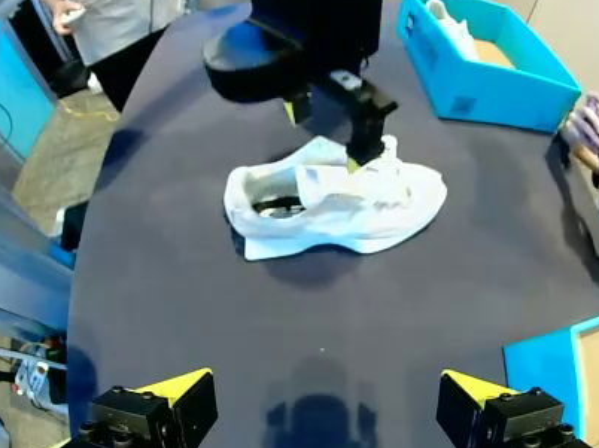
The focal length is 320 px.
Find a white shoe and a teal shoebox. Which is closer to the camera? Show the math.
White shoe: pixel (368, 209), depth ≈ 35.2 cm
Teal shoebox: pixel (531, 96), depth ≈ 43.2 cm
Comparison: 35.2 < 43.2
Closer: white shoe
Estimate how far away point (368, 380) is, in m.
0.358
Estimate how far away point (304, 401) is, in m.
0.348
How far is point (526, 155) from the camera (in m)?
0.495
